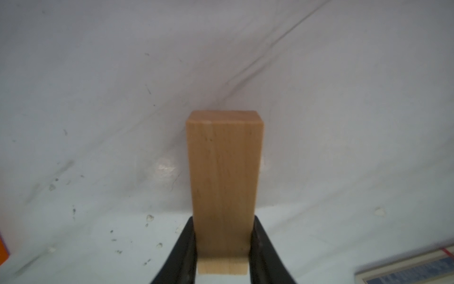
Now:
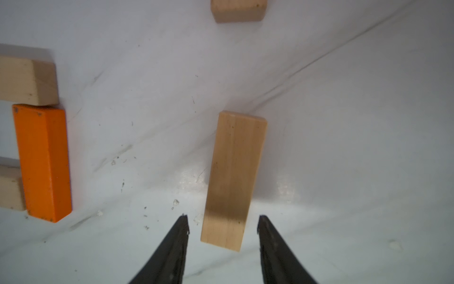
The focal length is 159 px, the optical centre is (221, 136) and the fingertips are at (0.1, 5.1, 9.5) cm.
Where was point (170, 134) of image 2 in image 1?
[125, 139]
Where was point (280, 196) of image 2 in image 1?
[267, 188]
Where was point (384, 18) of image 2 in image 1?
out of view
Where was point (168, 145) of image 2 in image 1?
[125, 153]
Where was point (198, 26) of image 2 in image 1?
out of view
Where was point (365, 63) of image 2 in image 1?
[358, 20]
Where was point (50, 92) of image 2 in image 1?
out of view
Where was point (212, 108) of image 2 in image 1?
[176, 98]
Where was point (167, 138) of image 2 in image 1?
[121, 144]
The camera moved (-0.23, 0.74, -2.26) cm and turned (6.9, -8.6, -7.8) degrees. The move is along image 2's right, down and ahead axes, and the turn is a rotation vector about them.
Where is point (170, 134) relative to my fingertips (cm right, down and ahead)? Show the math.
Same point in image 1: (125, 139)
Lens distortion: small
With the camera's turn undone = (125, 139) rotated by (-6.9, 8.6, 7.8) degrees = (154, 147)
Parallax in x = 154 - 170 = -16 px
Pixels from centre = 154 - 221 = -67 px
Depth = (focal length * move right - pixels from centre * move ahead) / parallax = (159 * (-0.23) - (-67) * (-2.26)) / (-16) = (-36.57 - 151.42) / (-16) = -187.99 / (-16) = 11.7 cm
Right of the camera = (x - centre x) * depth / focal length = (170 - 221) * 11.7 / 159 = -3.8 cm
Down from the camera = (y - centre y) * depth / focal length = (134 - 136) * 11.7 / 159 = -0.1 cm
From the fingertips = (right, down, depth) - fingertips = (-3.8, -0.1, 11.7) - (0.1, 5.1, 9.5) = (-3.9, -5.2, 2.2) cm
Between the fingers? no
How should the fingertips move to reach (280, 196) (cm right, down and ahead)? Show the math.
Same point in image 1: (267, 188)
Lens distortion: small
With the camera's turn undone = (267, 188) rotated by (-6.9, 8.6, 7.8) degrees = (288, 222)
Parallax in y = 222 - 196 = 26 px
Pixels from centre = 222 - 136 = 86 px
Depth = (focal length * move down - pixels from centre * move ahead) / parallax = (159 * 0.74 - 86 * (-2.26)) / 26 = (117.66 - (-194.36)) / 26 = 312.02 / 26 = 12.0 cm
Right of the camera ~ 4.5 cm
Down from the camera ~ 4.2 cm
From the fingertips = (right, down, depth) - fingertips = (4.5, 4.2, 12.0) - (0.1, 5.1, 9.5) = (4.4, -0.9, 2.5) cm
Between the fingers? no
